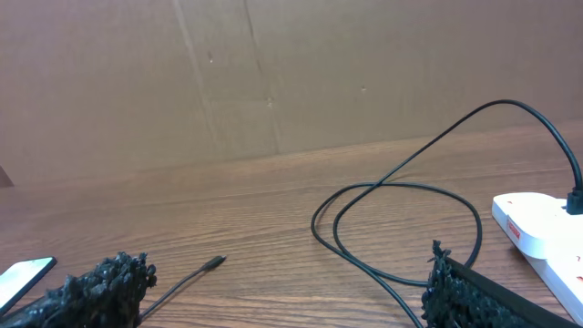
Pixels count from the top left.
**How far should I advance the hand so its fingertips are level with the stubby black connector at <576, 196> in cm?**
roughly 16.1 centimeters

**The stubby black connector at <576, 196>, left of the hand or right of it?**
right

